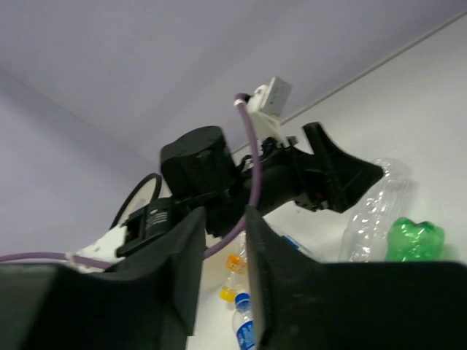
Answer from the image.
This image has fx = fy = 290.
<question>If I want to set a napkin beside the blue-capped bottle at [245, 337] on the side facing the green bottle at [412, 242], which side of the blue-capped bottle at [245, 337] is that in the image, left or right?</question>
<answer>right</answer>
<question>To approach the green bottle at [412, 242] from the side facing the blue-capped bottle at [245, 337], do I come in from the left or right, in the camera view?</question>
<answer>left</answer>
